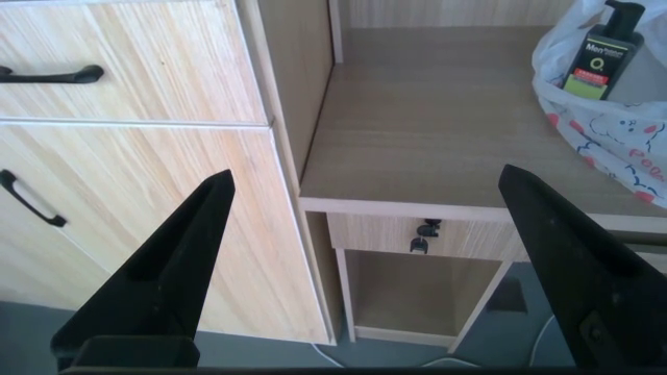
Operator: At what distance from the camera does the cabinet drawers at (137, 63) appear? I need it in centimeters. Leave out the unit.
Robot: 31
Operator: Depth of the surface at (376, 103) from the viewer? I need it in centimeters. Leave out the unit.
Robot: 53
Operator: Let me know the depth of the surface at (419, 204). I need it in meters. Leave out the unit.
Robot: 0.41
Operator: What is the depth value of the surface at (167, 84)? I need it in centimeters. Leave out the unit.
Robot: 32
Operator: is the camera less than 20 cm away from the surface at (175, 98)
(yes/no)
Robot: no
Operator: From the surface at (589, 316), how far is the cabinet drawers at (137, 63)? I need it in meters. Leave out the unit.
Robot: 0.36
